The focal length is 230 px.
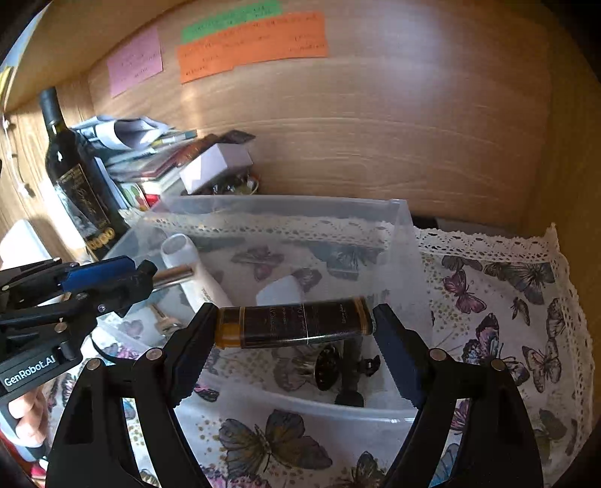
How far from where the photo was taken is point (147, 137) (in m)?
0.26

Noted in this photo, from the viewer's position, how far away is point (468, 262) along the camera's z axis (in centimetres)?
20.3

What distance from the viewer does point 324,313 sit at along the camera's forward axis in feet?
0.35

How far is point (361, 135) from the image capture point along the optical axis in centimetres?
24.7

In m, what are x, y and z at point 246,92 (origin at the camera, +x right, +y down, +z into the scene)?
(-0.062, -0.199, 0.240)

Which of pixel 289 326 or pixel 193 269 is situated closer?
pixel 289 326

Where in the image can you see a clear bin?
(398, 225)

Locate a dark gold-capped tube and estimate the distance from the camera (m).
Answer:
(297, 327), 0.103 m

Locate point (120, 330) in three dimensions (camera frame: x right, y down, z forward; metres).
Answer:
(-0.185, 0.086, 0.183)

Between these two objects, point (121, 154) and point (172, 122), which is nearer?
point (121, 154)

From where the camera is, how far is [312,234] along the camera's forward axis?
10.31 inches

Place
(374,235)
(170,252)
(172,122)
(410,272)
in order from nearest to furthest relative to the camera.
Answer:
(410,272) → (170,252) → (374,235) → (172,122)

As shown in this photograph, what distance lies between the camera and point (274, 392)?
143 millimetres

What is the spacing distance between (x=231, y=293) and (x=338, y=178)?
0.20 metres

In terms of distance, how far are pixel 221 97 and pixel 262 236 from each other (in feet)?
0.65

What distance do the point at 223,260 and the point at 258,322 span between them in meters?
0.16

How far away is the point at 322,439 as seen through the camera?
113mm

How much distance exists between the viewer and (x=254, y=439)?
0.12 metres

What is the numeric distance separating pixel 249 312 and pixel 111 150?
30.1cm

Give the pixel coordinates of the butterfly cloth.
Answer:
(507, 300)
